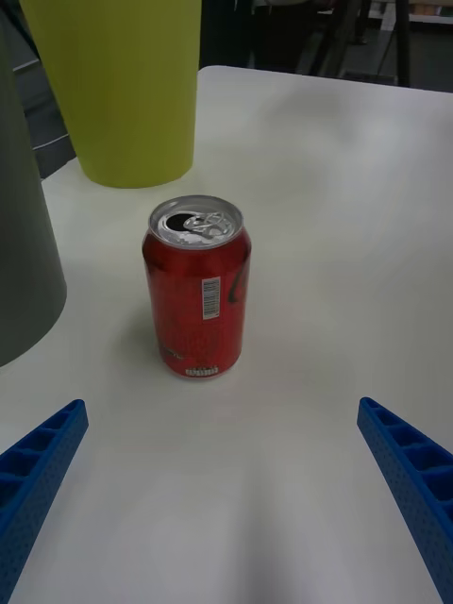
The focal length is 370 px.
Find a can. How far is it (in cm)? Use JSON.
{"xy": [197, 265], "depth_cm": 20.4}
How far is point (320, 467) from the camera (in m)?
0.243
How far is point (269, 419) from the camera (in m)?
0.266
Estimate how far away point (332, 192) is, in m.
0.491
